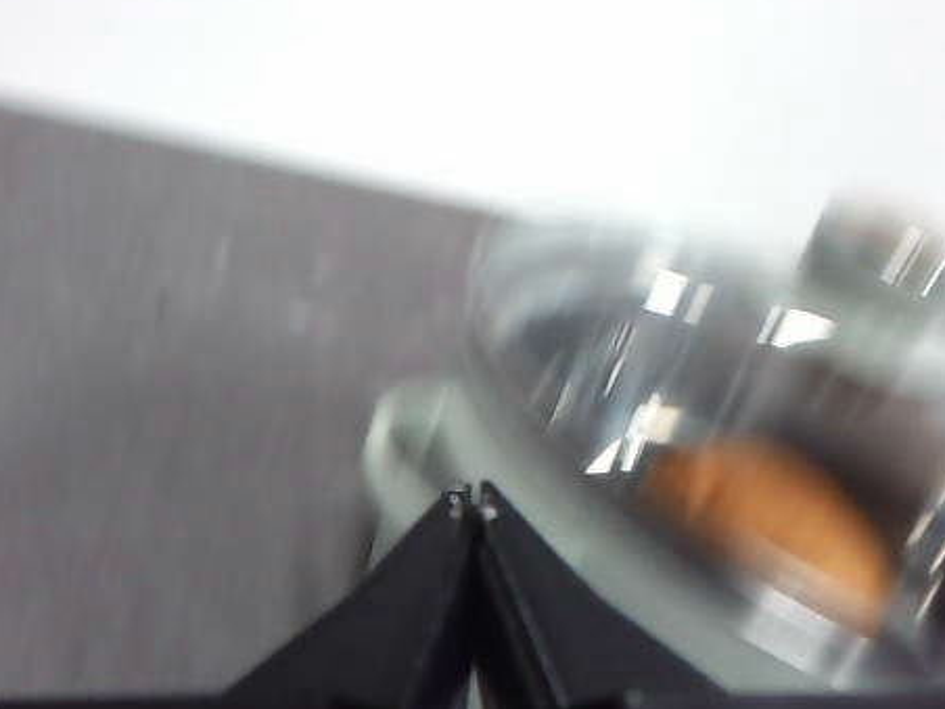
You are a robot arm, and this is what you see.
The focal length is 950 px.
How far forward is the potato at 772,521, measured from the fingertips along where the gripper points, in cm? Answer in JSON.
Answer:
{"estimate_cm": 16.9}
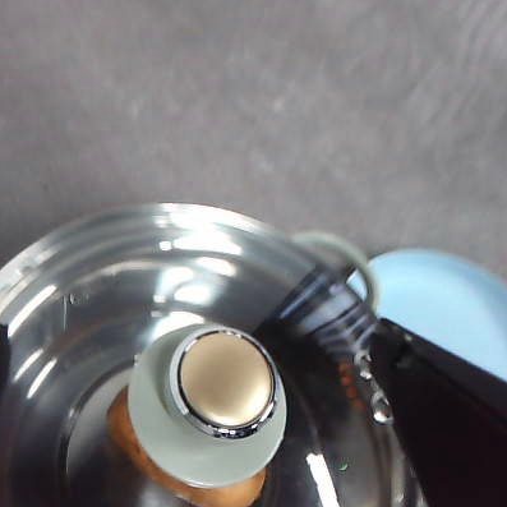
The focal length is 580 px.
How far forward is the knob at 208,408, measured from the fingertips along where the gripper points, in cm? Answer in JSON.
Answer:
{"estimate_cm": 7.7}
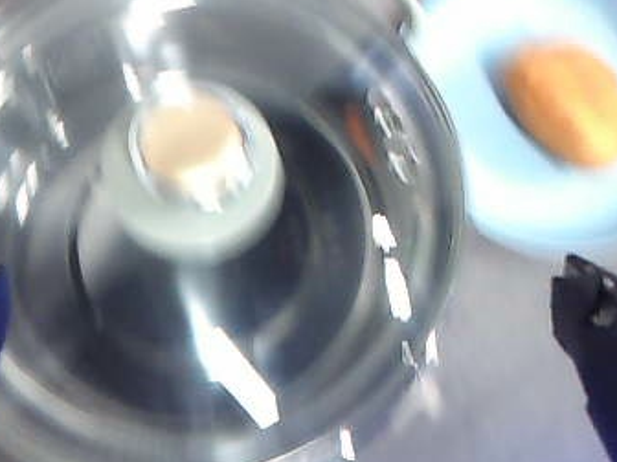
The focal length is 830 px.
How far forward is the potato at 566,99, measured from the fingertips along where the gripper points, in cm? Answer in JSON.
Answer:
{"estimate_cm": 35.5}
